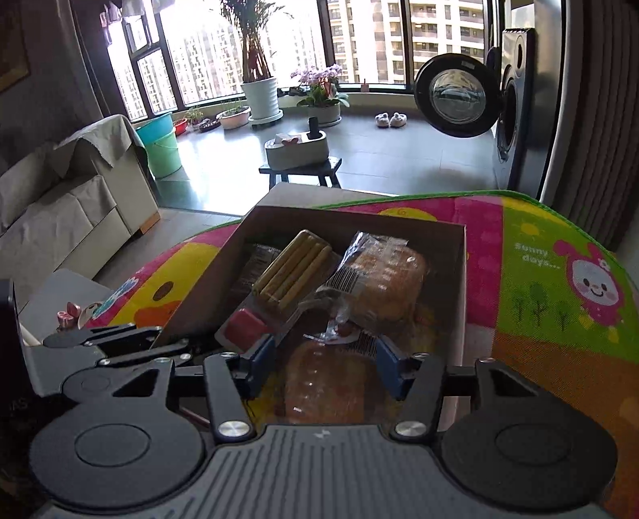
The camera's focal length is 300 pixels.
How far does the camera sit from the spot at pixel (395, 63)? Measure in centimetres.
About 207.5cm.

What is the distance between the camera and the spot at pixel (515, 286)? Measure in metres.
Roughly 0.250m from the viewpoint.

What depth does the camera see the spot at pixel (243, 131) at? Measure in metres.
It's about 2.422m away.

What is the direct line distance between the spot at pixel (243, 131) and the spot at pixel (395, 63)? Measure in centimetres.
I'd say 144.3cm.

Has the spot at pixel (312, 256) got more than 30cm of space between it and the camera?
no

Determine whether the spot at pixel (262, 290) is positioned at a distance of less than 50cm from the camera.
yes

